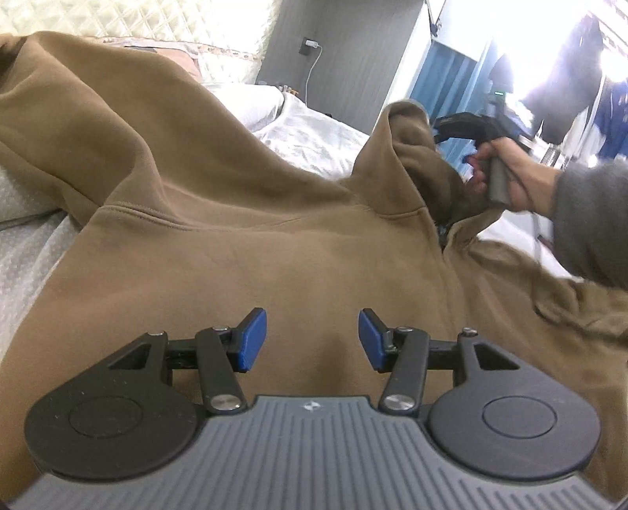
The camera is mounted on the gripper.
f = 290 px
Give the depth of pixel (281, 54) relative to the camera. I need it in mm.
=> 1036
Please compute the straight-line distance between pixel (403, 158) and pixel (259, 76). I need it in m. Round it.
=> 0.90
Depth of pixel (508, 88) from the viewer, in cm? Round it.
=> 132
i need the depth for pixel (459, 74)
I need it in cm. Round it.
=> 166
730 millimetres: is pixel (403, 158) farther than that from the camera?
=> Nope.
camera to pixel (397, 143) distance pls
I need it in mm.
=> 379
